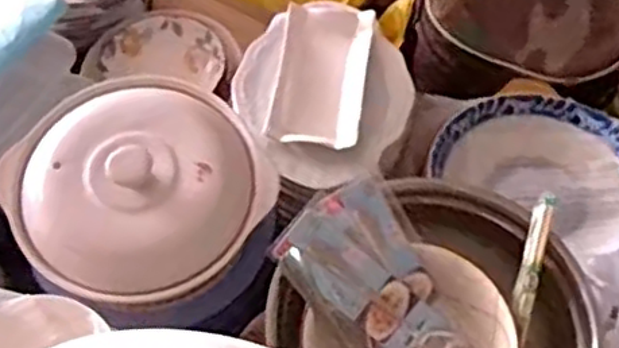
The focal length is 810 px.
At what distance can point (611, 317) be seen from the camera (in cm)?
73.6

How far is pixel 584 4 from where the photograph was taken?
40.29 inches

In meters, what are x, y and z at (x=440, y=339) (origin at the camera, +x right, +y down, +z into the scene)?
(0.111, 0.144, 0.711)

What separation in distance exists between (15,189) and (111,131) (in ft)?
0.36

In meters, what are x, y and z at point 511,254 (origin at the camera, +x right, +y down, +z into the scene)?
(0.174, 0.071, 0.727)

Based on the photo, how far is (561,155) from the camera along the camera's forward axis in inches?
36.58

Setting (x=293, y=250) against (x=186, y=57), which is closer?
(x=293, y=250)

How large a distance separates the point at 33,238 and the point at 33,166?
0.07 meters

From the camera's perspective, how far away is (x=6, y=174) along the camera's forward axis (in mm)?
743

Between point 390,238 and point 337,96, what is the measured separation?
9.91 inches

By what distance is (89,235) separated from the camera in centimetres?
70.5

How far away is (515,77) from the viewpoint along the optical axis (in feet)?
3.25

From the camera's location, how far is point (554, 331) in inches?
28.22

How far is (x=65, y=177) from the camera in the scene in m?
0.72

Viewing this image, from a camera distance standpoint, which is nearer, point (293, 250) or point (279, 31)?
point (293, 250)

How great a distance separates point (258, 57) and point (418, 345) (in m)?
0.42

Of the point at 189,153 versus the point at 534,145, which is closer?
the point at 189,153

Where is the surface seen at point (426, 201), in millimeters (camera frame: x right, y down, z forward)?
(104, 26, 747)

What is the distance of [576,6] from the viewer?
1025 millimetres

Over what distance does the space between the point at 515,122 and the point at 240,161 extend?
36.8 centimetres

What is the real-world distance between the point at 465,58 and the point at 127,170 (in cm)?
49.9
